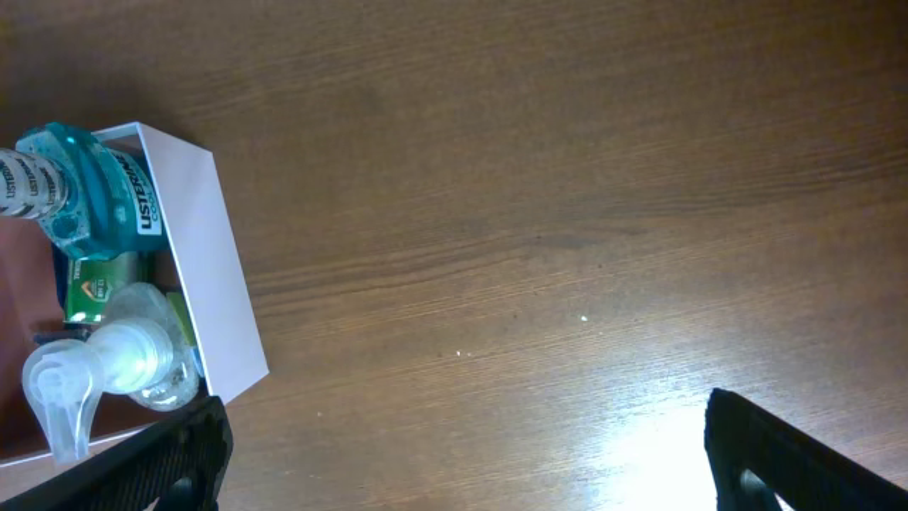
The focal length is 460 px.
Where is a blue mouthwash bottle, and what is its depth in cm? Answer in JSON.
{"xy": [77, 186], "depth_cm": 24.5}
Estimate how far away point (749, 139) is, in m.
0.386
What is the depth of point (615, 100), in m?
0.384
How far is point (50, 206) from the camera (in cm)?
23.1
